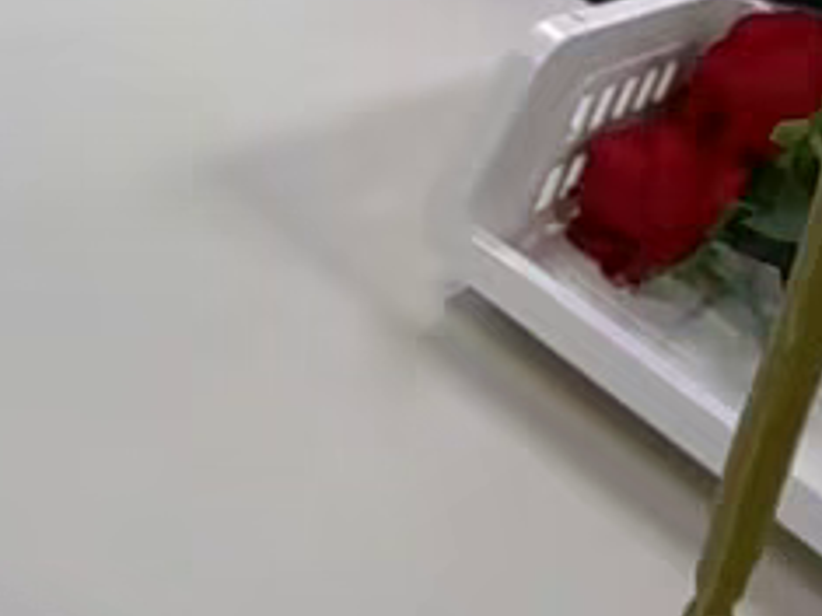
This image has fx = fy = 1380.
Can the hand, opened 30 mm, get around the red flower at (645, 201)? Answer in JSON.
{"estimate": false}
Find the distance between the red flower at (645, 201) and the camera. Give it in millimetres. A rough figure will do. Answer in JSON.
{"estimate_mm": 627}
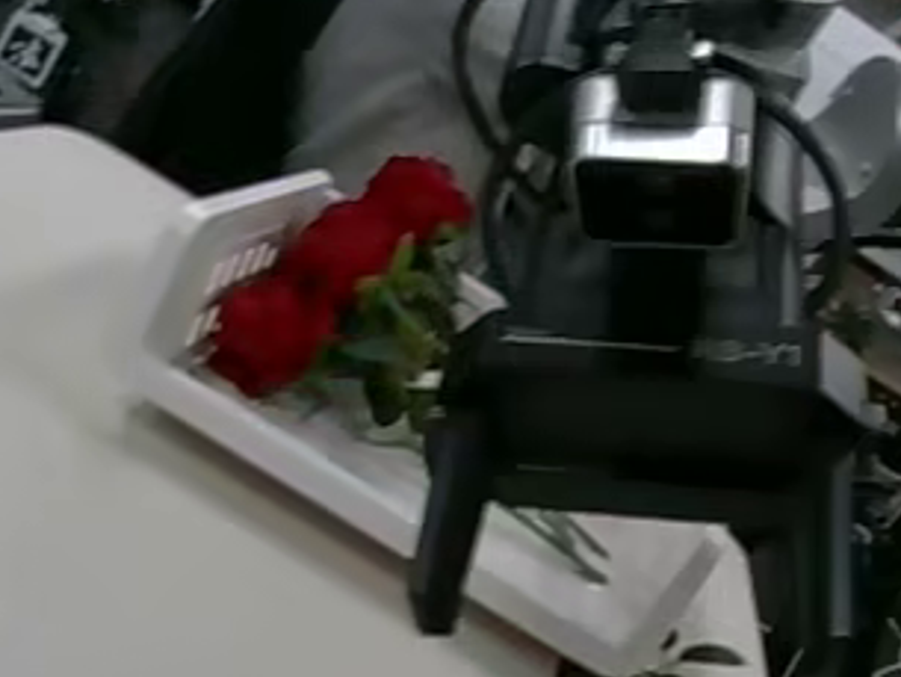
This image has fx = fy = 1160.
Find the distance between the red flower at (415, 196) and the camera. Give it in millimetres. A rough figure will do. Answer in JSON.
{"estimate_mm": 804}
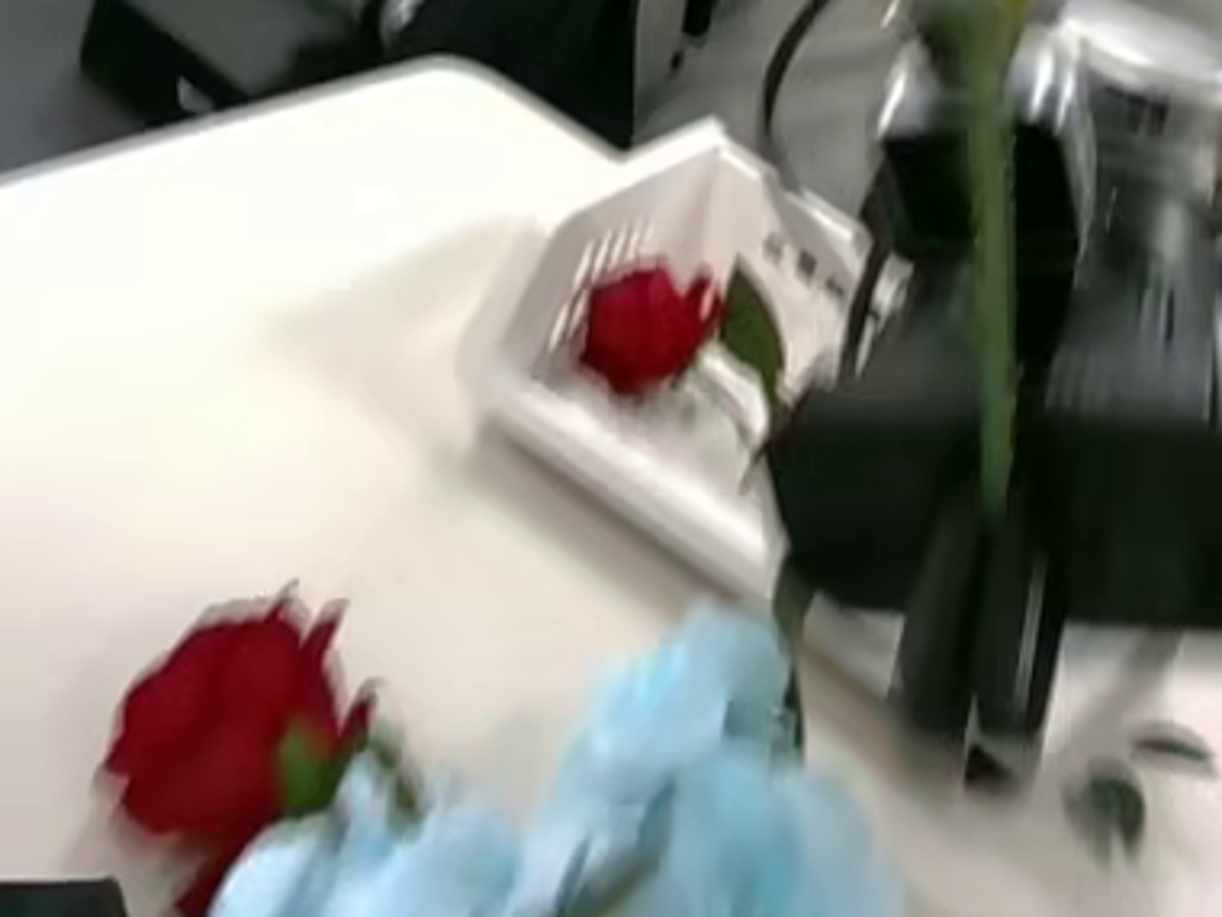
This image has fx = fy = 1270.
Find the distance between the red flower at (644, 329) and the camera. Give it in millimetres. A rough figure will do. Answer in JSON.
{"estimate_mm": 696}
